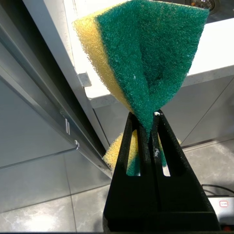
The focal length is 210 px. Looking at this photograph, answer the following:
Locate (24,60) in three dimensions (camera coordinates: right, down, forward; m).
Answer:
(-0.097, -0.059, 0.229)

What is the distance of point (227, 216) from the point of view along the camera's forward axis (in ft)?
2.526

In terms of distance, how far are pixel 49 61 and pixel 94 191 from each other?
95.3 centimetres

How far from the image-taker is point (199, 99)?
51.6cm

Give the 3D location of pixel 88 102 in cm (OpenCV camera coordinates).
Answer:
(-5.0, -2.6, 37.5)

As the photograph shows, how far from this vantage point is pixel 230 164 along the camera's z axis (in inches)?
41.66

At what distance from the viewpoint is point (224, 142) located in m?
1.106

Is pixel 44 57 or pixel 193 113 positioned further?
pixel 193 113

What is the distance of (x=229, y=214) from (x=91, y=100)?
0.749m

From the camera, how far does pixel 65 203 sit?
1100 millimetres

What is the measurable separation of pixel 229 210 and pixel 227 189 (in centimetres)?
25.5

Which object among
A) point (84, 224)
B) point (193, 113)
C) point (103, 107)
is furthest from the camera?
point (84, 224)

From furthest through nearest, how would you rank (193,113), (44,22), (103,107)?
(193,113) → (103,107) → (44,22)

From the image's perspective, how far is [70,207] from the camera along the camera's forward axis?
1090 millimetres

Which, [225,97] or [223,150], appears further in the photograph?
[223,150]

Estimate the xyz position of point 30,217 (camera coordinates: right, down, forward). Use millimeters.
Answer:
(-435, 512, 1076)

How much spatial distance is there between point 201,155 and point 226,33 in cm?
84.3

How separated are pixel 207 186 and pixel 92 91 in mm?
924

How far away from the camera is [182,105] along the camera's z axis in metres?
0.531

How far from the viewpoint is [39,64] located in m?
0.259

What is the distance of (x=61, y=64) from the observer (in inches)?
11.10

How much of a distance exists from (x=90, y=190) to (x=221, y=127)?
0.727 metres

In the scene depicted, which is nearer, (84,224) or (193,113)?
(193,113)
